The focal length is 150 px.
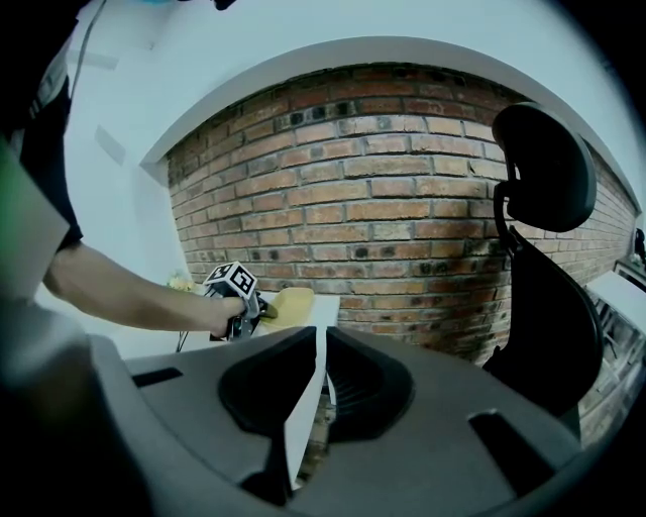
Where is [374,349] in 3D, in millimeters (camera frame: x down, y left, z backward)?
(50, -28, -72)

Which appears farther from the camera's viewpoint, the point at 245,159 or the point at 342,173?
the point at 245,159

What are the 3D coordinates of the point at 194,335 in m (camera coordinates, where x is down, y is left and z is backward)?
(0.238, 0.382, -0.345)

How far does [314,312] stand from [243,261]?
335 millimetres

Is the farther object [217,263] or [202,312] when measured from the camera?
[217,263]

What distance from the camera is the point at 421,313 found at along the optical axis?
1.491 feet

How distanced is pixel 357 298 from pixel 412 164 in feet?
1.412

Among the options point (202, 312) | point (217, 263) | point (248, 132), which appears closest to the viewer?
point (202, 312)

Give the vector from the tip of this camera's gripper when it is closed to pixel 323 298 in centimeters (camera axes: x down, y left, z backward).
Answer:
(8.9, -1.0, -39.2)

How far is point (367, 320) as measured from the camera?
1.675ft

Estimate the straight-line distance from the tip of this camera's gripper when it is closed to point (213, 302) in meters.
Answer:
0.239

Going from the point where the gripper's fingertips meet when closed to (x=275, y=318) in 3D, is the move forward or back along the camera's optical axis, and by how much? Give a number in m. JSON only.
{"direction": "forward", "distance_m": 0.300}

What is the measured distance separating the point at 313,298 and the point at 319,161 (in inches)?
16.53

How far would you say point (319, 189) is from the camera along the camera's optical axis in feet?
1.338

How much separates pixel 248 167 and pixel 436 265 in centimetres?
66.2

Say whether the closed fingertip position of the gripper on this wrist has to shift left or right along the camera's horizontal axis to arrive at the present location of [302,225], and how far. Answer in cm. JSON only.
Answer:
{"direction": "left", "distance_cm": 5.4}

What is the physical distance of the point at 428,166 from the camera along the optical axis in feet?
1.055

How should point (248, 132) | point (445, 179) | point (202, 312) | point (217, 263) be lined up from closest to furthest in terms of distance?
point (202, 312) → point (445, 179) → point (248, 132) → point (217, 263)

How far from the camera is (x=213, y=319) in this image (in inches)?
9.19

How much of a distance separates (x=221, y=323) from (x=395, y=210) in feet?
1.575

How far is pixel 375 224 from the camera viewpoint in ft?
1.330

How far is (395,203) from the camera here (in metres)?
0.375

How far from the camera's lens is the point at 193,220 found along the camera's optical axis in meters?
0.553

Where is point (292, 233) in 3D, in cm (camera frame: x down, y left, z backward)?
(-6.9, 9.5, -46.9)

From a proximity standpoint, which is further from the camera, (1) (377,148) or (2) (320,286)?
(2) (320,286)

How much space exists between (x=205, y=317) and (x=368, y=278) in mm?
427

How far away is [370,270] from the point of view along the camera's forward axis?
450 mm
